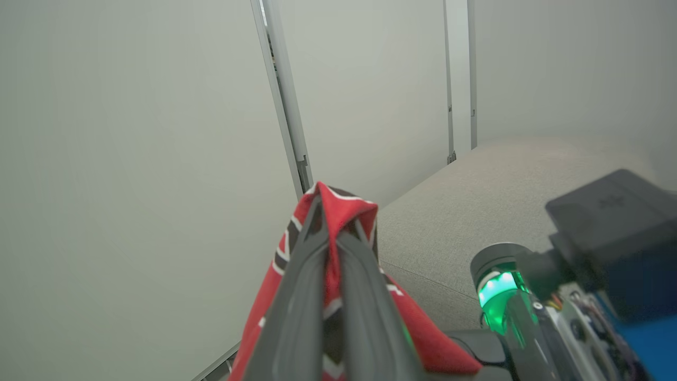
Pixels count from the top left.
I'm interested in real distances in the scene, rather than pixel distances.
Next, the distance between the point at 144,335 and the point at 293,174. Answer in a sentence. The distance is about 50.8 cm.
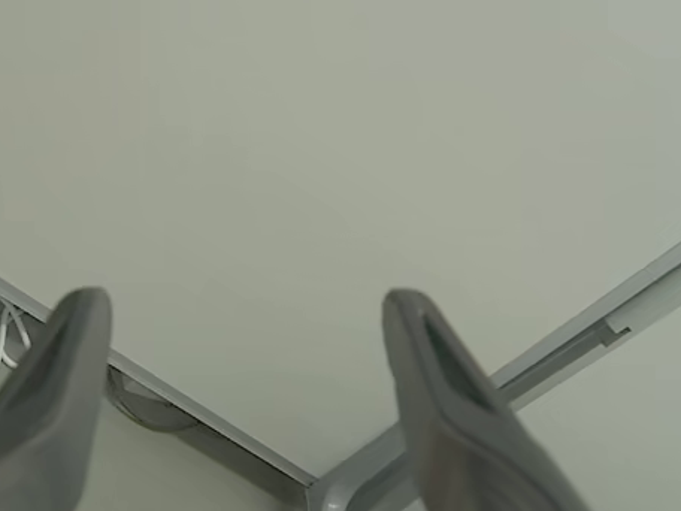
Next, the distance between the point at 23,81 and the point at 200,293. Answer in a sentence. The distance is about 28.5 cm.
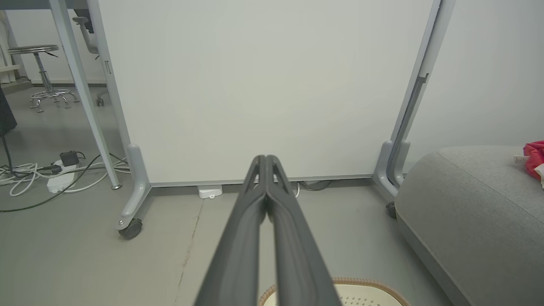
Next, the distance between the point at 260,77 and the point at 488,284. Answer in a sentence. The distance is about 71.6 cm.
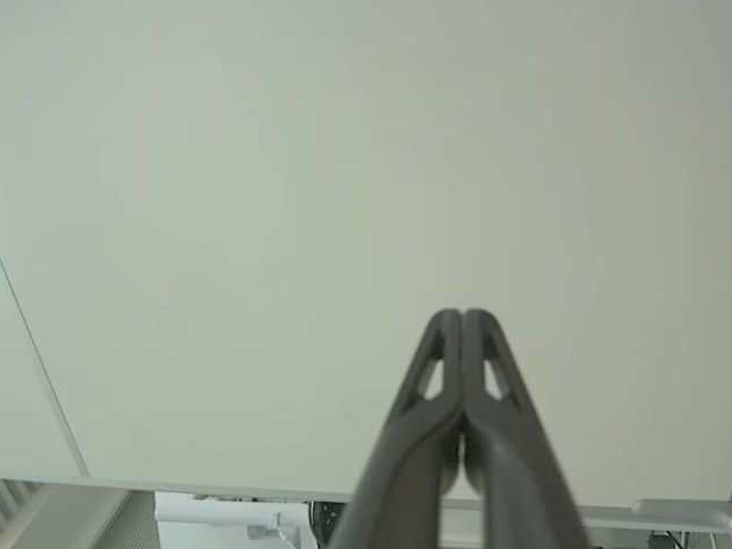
Next, the distance between the point at 663,175 and the point at 217,89. Answer in a sentence. The distance is about 55.2 cm.
